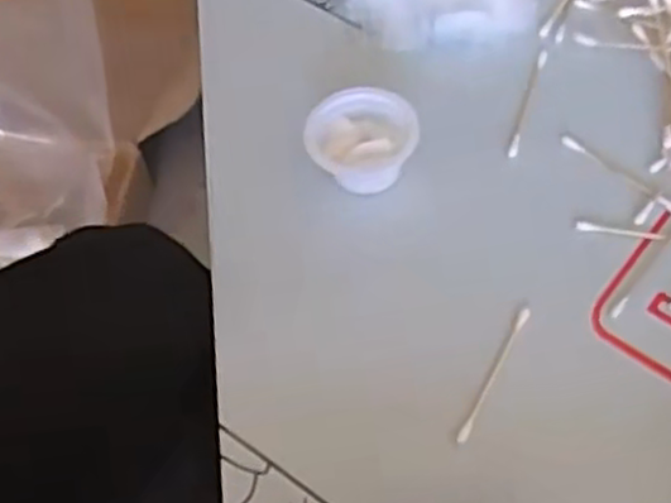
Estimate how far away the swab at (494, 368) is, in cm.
41.0
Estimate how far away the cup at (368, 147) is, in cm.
45.7
